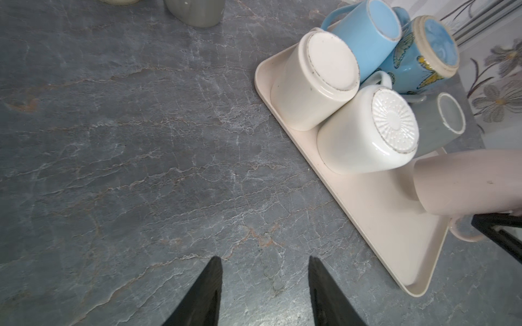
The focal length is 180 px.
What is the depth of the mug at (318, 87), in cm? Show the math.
Actual size ≈ 7.3 cm
Edge pixels: (291, 53), (336, 110)
Apparent size = sqrt((336 - 291)^2 + (110 - 53)^2) = 73 px
Depth = focal length * actual size / apparent size = 180 * 7.3 / 73 = 18.0 cm
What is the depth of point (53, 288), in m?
0.139
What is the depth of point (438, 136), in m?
0.213
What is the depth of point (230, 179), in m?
0.207
